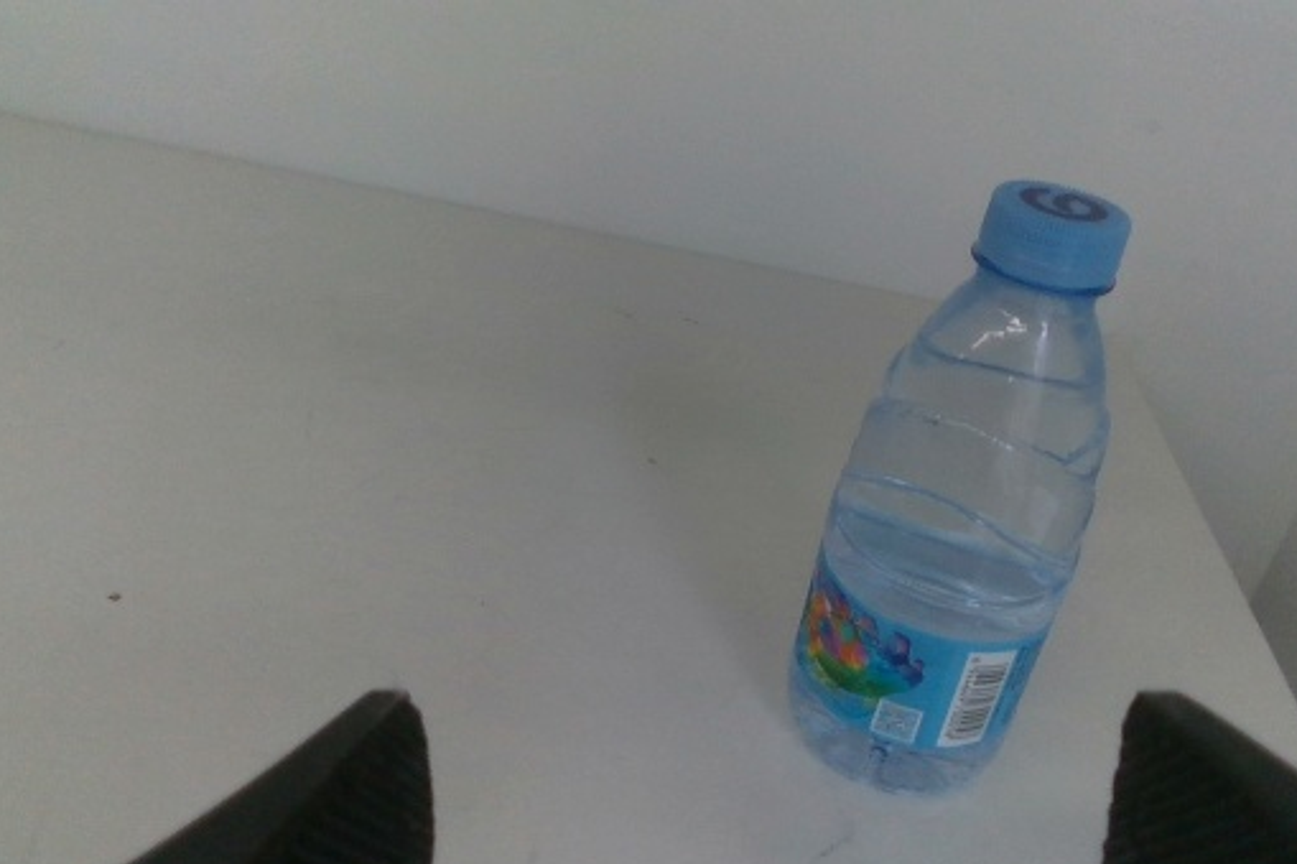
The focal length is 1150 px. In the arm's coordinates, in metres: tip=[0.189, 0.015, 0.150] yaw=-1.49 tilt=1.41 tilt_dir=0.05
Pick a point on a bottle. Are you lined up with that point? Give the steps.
Bottle: pixel (959, 513)
Going straight down, the gripper lands: below the image
Offset right in the image ≈ 0.057 m
Offset up in the image ≈ 0.137 m
Image right, in the arm's axes = (cos(yaw), sin(yaw)) = (cos(-1.49), sin(-1.49)) = (0.081, -0.997)
Image up, in the arm's axes = (-sin(yaw), cos(yaw)) = (0.997, 0.081)
Move = offset right · image right + offset up · image up = 0.057 · (0.081, -0.997) + 0.137 · (0.997, 0.081) = (0.141, -0.046) m
Target = tip + move = (0.189, 0.015) + (0.141, -0.046) = (0.330, -0.031) m
Distance to move = √(0.141² + (-0.046)²) = 0.148 m
Lined up (within 0.02 m)? 0.148 ≥ 0.02, so no
